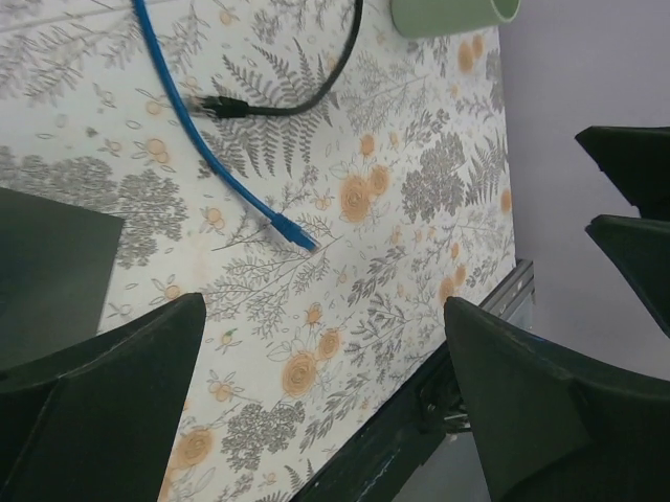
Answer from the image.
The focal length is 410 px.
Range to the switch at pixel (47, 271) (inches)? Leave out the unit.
8.1
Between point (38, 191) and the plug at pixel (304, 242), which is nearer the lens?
point (38, 191)
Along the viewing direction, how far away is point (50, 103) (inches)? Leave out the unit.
8.6
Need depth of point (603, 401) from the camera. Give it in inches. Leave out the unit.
2.5
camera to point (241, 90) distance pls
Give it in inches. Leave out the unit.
11.8
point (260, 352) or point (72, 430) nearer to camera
point (72, 430)
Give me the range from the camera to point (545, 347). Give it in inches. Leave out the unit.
3.7
